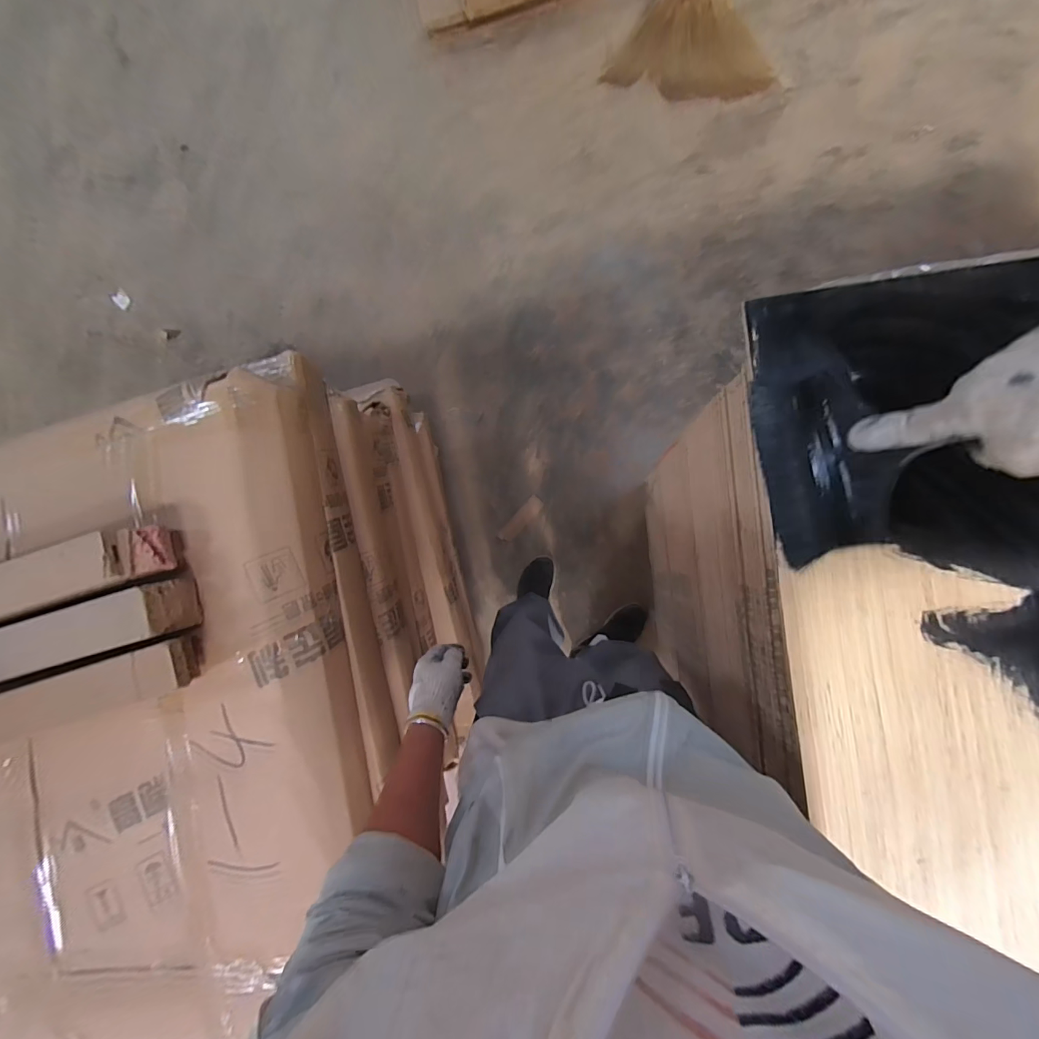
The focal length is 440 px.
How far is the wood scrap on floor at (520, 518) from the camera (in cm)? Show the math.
Opposite edges: (540, 499), (502, 540)
Actual span ≈ 17.3 cm
Span in pixels = √((540 - 502)² + (540 - 499)²) = 56 px
Distance from the camera = focal length × actual span / span in pixels = 440 × 17.3 / 56 = 135.9 cm
